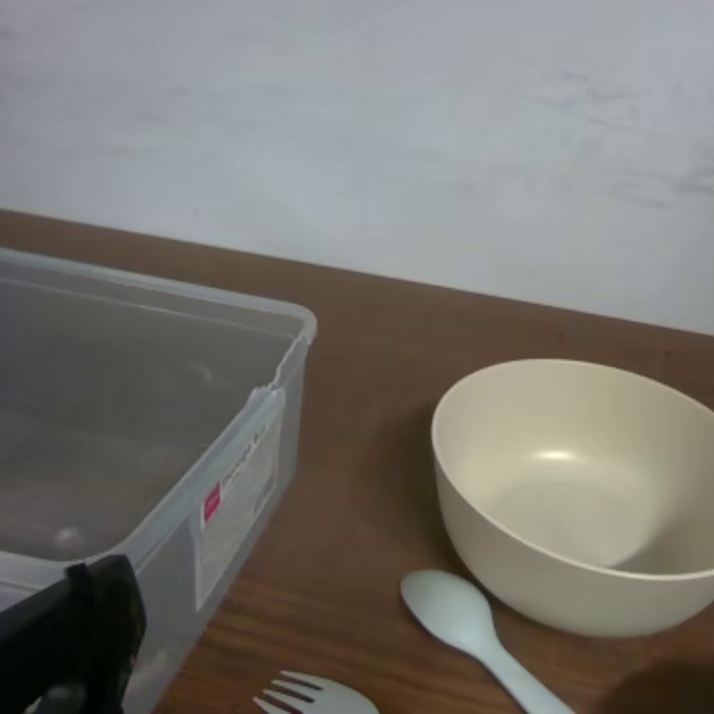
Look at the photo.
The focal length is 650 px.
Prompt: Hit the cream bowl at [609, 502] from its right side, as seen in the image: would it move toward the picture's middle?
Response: yes

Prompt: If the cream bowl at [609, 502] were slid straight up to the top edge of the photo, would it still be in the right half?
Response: yes

